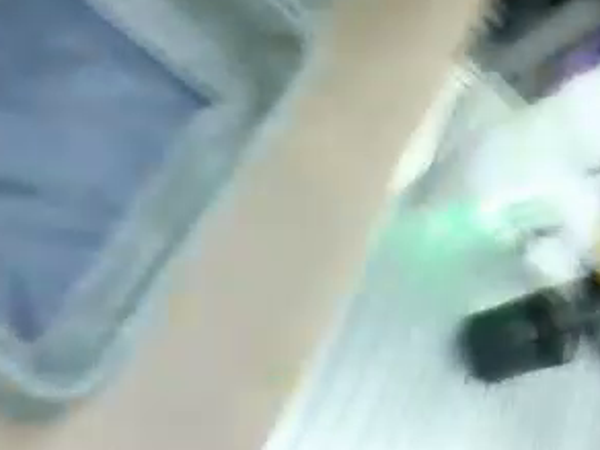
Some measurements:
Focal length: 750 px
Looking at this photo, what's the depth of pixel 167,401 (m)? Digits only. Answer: 0.421
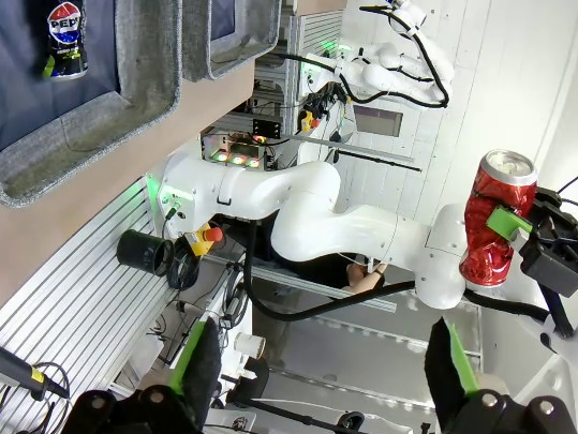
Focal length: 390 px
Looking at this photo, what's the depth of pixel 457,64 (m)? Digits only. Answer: 2.800
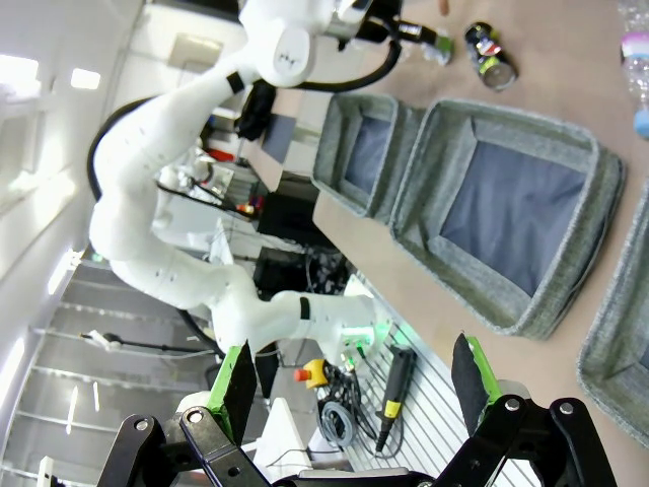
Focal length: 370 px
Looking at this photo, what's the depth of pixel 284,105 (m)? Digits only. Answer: 1.920
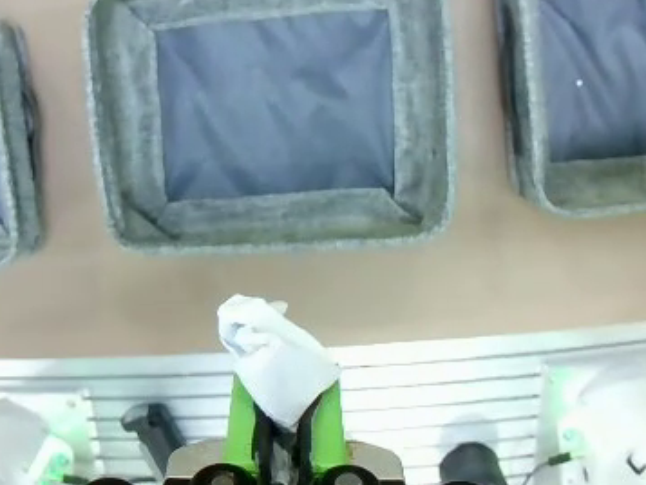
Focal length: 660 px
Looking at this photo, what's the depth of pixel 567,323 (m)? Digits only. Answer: 0.629
